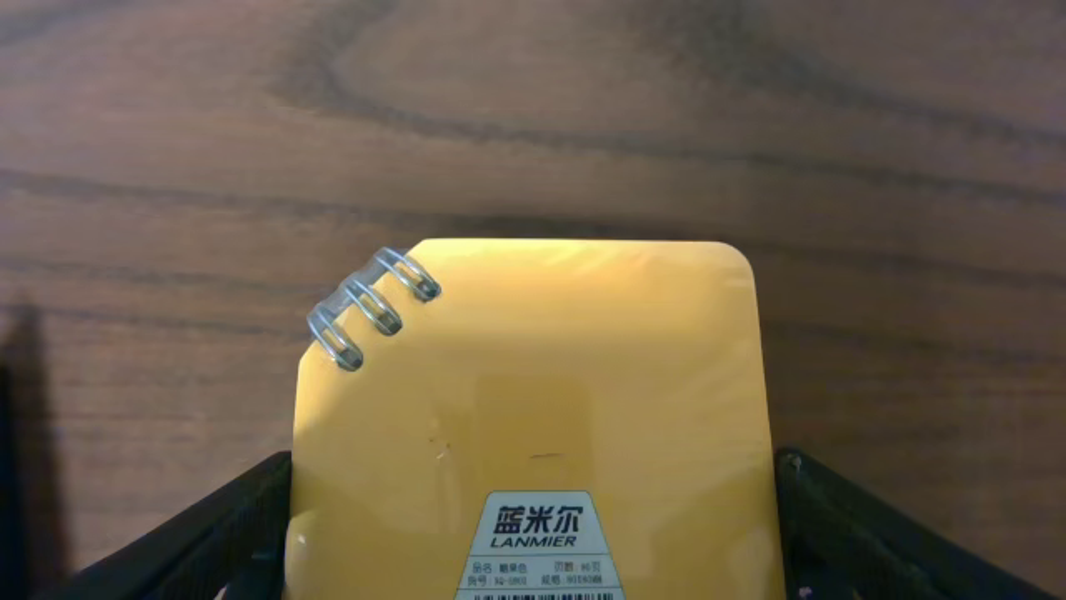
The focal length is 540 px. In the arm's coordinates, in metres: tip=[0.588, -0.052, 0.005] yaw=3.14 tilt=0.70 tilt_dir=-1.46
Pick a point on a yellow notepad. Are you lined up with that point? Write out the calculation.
Yellow notepad: at (530, 447)
Going straight down, the gripper lands at: (526, 496)
Gap right in the image ≈ 0.002 m
Gap up in the image ≈ 0.008 m
Image right, in the arm's axes = (cos(yaw), sin(yaw)) = (cos(3.14), sin(3.14)) = (-1.000, 0.002)
Image up, in the arm's axes = (-sin(yaw), cos(yaw)) = (-0.002, -1.000)
Move = gap right * image right + gap up * image up = 0.002 * (-1.000, 0.002) + 0.008 * (-0.002, -1.000) = (-0.002, -0.008) m
Goal = tip + move = (0.588, -0.052) + (-0.002, -0.008) = (0.586, -0.060) m
Distance to move = sqrt((-0.002)^2 + (-0.008)^2) = 0.008 m
Lined up (within 0.02 m)? 0.008 < 0.02, so yes
